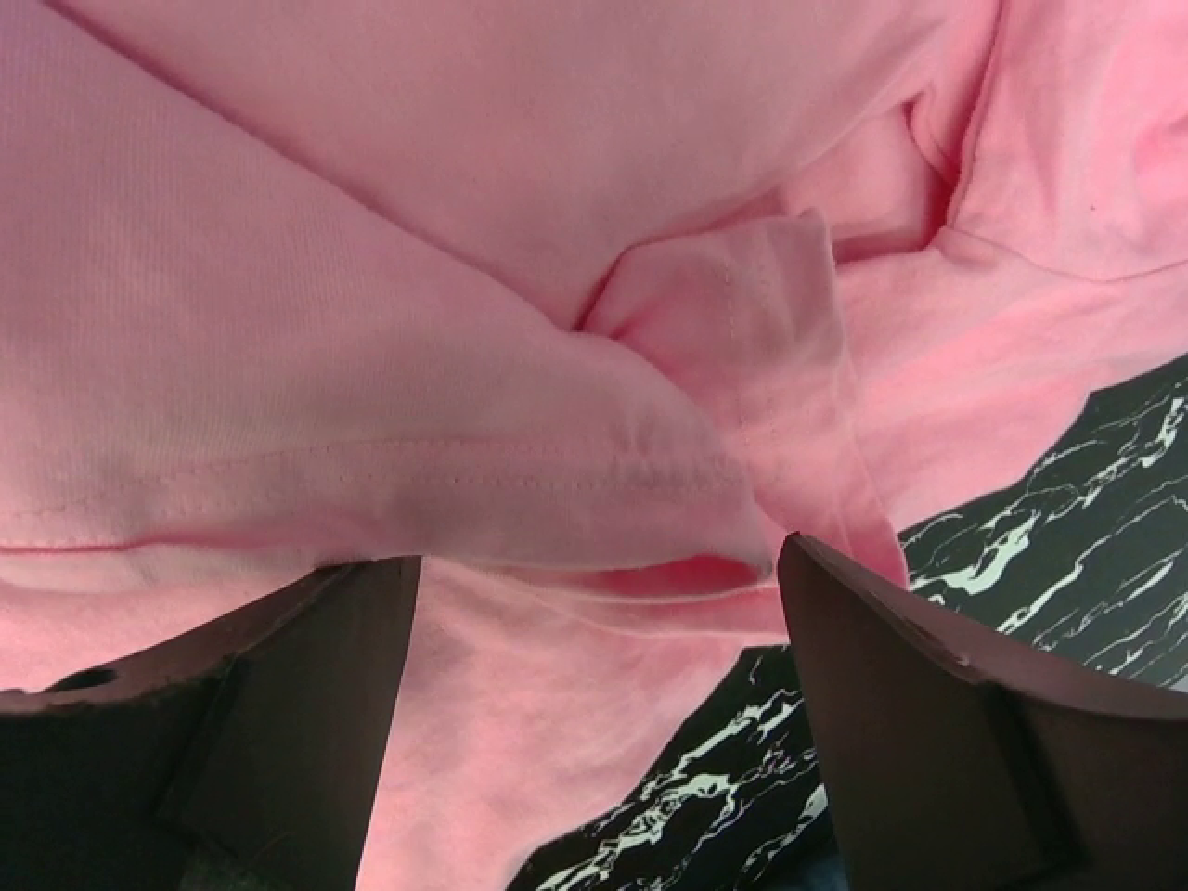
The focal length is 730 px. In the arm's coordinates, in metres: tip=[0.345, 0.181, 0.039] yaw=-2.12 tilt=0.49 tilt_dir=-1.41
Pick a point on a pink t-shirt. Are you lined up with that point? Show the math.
Pink t-shirt: pixel (464, 279)
Spot straight below the gripper: (592, 548)
Error right in the image ≈ -0.019 m
Error up in the image ≈ 0.058 m
Image right, in the arm's axes = (cos(yaw), sin(yaw)) = (cos(-2.12), sin(-2.12)) = (-0.522, -0.853)
Image up, in the arm's axes = (-sin(yaw), cos(yaw)) = (0.853, -0.522)
Move = error right * image right + error up * image up = -0.019 * (-0.522, -0.853) + 0.058 * (0.853, -0.522) = (0.059, -0.014) m
New position = tip + move = (0.345, 0.181) + (0.059, -0.014) = (0.404, 0.167) m
Distance to move = sqrt(0.059^2 + (-0.014)^2) = 0.061 m
Lined up (within 0.02 m)? 0.061 >= 0.02, so no
